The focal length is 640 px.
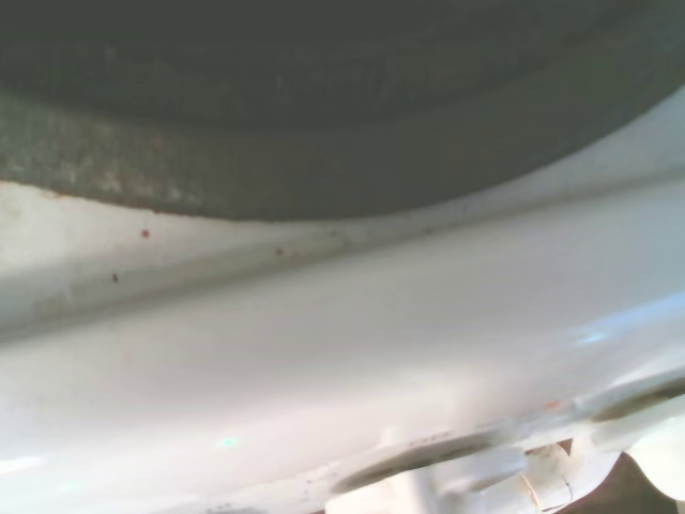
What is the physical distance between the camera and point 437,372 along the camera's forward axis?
102mm

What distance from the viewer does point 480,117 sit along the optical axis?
103mm

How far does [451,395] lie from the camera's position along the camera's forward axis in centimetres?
10.7

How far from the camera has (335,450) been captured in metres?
0.113

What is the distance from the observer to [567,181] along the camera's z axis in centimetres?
10.7

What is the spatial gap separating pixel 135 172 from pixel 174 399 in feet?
0.114

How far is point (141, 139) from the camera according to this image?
98 mm

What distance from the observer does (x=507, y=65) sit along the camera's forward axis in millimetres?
105

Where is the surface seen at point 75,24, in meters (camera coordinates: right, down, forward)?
(-0.042, -0.036, 0.099)

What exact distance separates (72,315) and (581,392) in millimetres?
92

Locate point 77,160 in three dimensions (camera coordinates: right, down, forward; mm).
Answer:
(-41, -15, 98)

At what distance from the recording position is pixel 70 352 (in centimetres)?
9.2

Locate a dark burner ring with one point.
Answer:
(320, 129)

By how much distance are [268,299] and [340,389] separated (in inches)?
0.70

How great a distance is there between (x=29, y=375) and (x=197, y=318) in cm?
2.4
